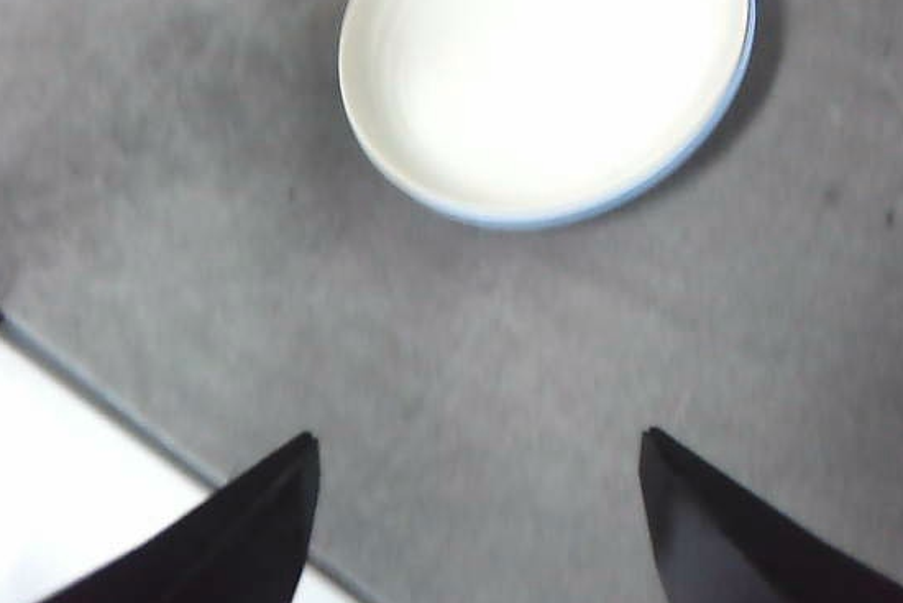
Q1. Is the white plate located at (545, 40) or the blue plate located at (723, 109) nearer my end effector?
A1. the blue plate

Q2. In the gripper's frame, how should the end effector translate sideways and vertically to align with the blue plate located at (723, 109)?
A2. 107 mm right, then 23 mm up

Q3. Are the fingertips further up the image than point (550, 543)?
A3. yes

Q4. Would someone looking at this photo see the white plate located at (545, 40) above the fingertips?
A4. yes

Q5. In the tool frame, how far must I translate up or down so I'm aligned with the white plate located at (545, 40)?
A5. 47 mm up

